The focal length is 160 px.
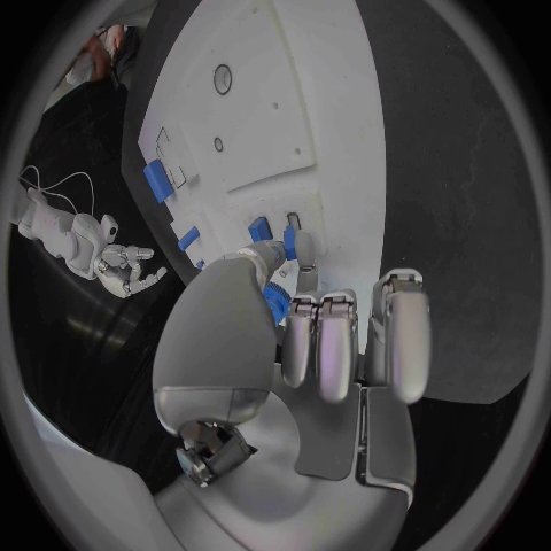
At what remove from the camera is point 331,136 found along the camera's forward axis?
87mm

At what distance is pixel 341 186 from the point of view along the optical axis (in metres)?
0.105

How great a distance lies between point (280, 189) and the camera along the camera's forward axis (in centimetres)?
13.4

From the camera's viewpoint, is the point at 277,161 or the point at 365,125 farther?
the point at 277,161

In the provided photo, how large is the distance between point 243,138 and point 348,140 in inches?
3.25

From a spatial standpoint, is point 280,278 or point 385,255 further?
point 280,278

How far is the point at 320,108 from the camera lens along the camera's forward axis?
0.078 metres

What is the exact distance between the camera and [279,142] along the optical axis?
10.0cm

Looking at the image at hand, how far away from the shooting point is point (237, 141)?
0.376 feet

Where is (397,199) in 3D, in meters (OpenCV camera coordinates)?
(0.088, -0.045, 0.090)

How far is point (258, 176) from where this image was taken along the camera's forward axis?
0.416 feet

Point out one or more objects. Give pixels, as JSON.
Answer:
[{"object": "board", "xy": [333, 103]}, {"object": "small blue peg", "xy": [288, 241]}]

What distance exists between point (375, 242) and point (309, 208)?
2.39 inches

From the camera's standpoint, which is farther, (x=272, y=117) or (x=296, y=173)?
(x=296, y=173)

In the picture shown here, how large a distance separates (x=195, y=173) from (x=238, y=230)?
0.277ft

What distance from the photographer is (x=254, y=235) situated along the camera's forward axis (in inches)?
5.96

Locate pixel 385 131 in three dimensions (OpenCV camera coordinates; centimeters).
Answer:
(6.6, -7.2, 6.7)

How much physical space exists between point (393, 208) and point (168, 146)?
0.251 metres
